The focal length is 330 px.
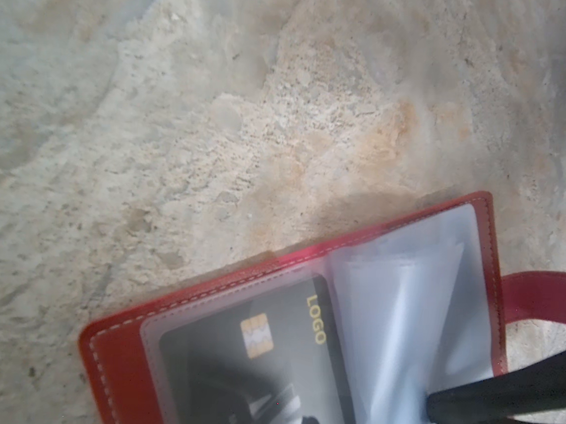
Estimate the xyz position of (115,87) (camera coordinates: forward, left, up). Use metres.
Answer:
(0.087, 0.042, 0.029)

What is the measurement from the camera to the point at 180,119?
0.094m

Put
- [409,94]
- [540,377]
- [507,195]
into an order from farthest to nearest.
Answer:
[507,195] > [409,94] > [540,377]

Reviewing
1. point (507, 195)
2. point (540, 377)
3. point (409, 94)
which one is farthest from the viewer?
point (507, 195)

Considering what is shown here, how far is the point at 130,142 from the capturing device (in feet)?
0.287

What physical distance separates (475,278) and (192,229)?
0.123m

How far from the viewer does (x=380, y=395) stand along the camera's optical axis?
0.388 feet

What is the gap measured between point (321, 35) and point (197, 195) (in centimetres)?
6.6

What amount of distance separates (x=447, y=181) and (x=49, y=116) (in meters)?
0.138

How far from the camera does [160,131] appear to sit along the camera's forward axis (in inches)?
3.58

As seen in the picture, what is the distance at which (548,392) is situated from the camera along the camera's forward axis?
10.3 centimetres

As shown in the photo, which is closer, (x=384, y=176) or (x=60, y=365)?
(x=60, y=365)

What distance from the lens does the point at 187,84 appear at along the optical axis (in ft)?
0.312

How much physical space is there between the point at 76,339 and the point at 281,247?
0.059 m

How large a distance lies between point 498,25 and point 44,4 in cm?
17.8

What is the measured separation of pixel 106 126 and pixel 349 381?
0.105 m

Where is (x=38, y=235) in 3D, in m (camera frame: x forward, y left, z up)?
(0.077, 0.057, -0.005)

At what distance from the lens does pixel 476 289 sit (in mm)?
144

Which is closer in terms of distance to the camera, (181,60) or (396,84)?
(181,60)

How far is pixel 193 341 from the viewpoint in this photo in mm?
90

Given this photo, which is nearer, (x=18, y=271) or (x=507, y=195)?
(x=18, y=271)

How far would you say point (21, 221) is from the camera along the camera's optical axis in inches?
2.99

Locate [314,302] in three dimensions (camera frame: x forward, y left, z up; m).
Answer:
(0.107, -0.010, -0.028)
